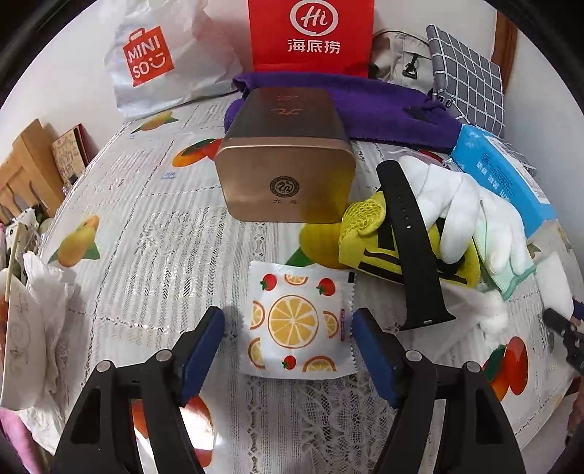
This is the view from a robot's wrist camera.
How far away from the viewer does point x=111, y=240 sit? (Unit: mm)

150 mm

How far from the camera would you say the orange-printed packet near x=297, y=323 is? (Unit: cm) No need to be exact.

12 cm

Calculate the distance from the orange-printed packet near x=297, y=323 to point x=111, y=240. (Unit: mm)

169 mm

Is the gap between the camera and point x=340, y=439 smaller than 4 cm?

no

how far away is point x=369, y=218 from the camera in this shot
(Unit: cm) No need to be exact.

13 cm

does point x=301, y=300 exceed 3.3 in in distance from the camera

yes

